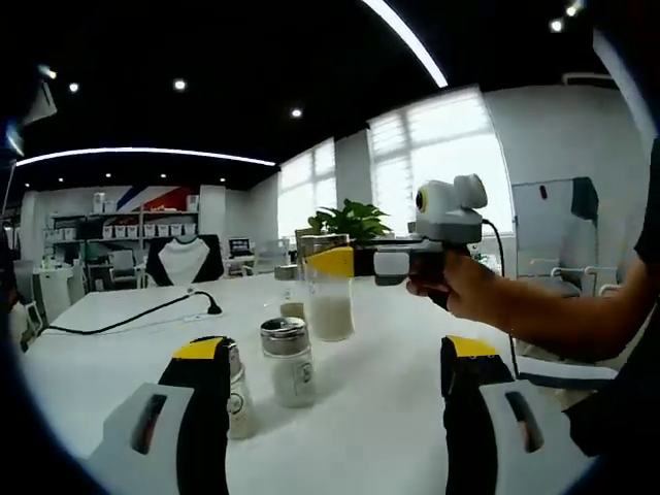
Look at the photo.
What distance separates the spot at 330,258 from the camera? 20.2 cm.
is the spot at 267,232 further away than 1000 cm from cam No.
Depth check: is the spot at 458,253 in front of the spot at 159,235 from the camera's point of view? Yes.
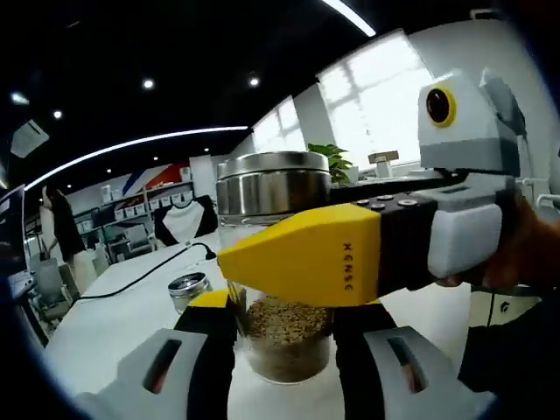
What distance separates the spot at 259,129 from the camera? 410.0 cm.
is the spot at 231,99 further away than 100 cm from cam Yes.
Depth check: is the spot at 228,101 in front of the spot at 323,143 from the camera's point of view? No.
